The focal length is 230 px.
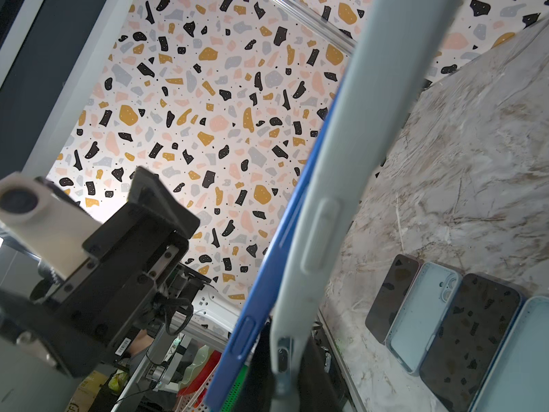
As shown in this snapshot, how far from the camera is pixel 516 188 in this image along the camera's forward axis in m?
0.297

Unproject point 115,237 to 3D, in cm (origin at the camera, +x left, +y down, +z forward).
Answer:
(13.7, 2.5, 20.6)

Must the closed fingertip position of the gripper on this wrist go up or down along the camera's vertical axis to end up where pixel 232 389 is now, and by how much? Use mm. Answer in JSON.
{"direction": "down", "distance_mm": 85}

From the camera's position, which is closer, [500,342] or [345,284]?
[500,342]

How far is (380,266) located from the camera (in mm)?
498

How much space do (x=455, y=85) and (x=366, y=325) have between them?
585 mm

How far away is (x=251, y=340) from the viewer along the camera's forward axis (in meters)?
0.074

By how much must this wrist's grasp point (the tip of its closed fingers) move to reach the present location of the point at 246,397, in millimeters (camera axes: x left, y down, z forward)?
(11, -3, -34)

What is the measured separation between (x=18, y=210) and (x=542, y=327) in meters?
0.467

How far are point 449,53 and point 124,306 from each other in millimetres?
843

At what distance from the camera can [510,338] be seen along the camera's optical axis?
0.748ft

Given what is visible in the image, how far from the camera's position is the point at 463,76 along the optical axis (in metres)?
0.541

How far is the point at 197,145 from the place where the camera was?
795 millimetres

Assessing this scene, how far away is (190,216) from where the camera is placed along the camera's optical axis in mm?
210

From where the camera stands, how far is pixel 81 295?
183 millimetres

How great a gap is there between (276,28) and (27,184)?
2.659ft

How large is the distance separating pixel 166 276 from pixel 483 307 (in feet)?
1.163

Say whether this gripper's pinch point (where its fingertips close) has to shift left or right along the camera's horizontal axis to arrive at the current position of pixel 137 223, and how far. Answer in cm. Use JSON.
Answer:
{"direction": "left", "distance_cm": 13.0}

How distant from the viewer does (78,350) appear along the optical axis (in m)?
0.148

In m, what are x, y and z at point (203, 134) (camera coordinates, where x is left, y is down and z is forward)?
(0.240, -0.228, 0.794)

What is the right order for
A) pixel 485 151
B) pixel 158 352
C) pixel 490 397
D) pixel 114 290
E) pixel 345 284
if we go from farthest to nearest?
pixel 158 352, pixel 345 284, pixel 485 151, pixel 490 397, pixel 114 290

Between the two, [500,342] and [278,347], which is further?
[500,342]

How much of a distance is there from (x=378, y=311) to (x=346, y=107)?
0.469 meters

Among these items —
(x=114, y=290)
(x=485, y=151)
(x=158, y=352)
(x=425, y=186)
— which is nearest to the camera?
(x=114, y=290)

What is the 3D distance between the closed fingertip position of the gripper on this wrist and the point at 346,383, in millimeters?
437

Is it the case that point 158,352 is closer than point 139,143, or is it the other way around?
point 139,143

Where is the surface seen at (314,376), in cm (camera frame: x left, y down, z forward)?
(-1.2, 4.5, 6.5)
